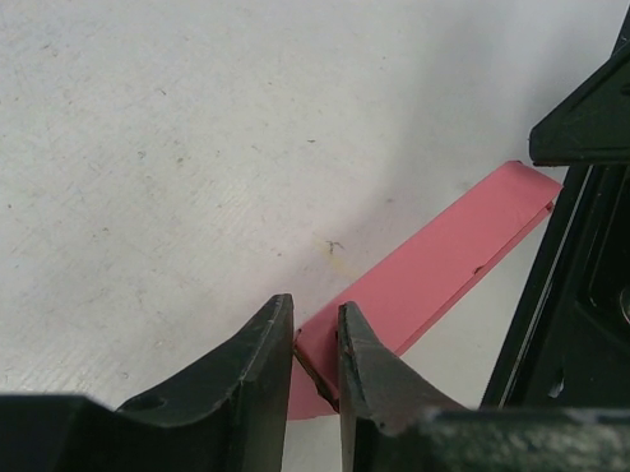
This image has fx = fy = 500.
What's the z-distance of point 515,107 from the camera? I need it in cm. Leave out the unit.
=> 33.7
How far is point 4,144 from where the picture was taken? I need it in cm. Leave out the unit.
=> 21.8
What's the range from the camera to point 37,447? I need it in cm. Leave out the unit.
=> 3.1
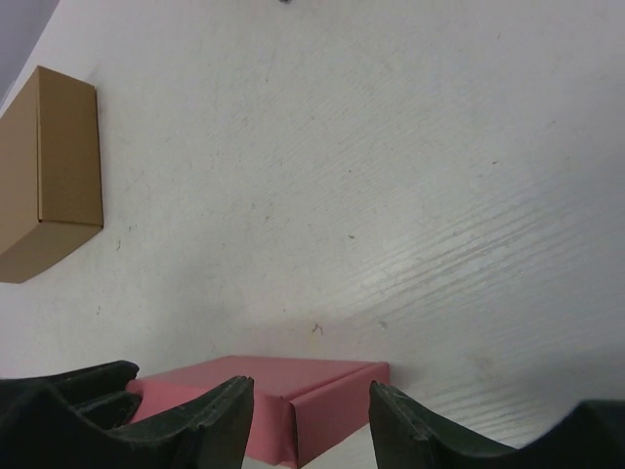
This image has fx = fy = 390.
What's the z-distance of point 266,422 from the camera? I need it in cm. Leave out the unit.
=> 14.5
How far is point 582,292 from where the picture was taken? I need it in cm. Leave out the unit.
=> 15.7
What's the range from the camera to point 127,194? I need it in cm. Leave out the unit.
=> 39.0
